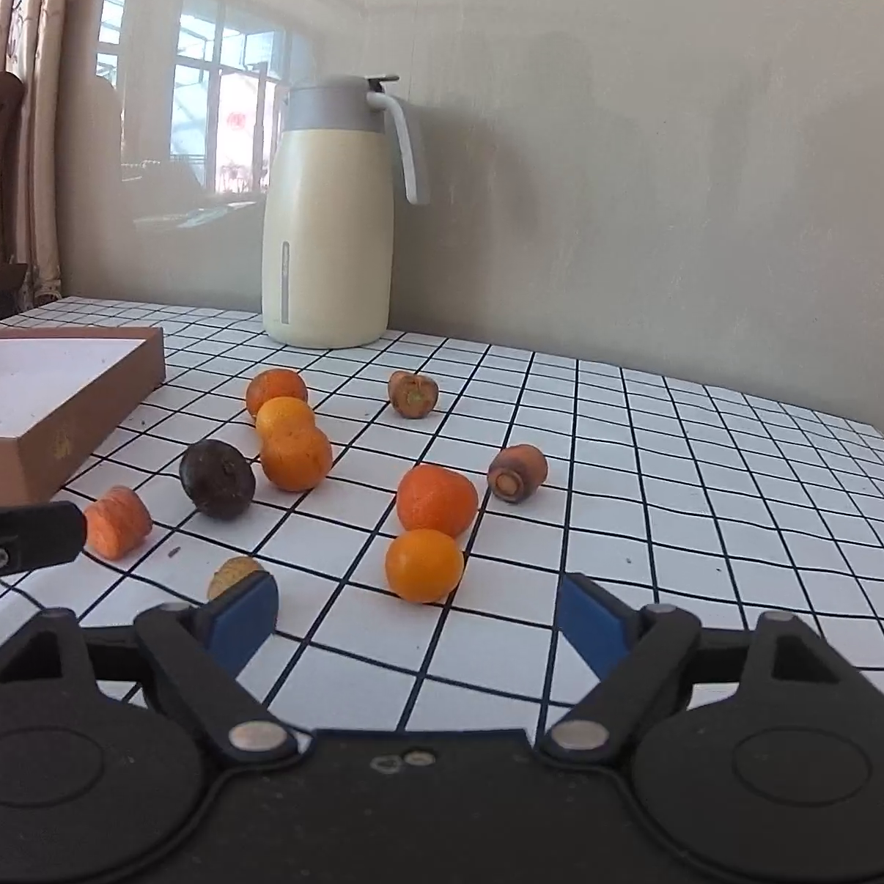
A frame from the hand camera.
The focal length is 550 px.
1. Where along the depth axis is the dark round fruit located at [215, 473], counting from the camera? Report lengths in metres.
0.257 metres.
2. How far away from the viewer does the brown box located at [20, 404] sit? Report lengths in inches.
14.2 inches.
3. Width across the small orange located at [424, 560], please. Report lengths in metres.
0.032 metres.
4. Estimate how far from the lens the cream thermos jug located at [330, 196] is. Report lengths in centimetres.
45.8 centimetres.
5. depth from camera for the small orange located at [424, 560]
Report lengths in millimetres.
219 millimetres.
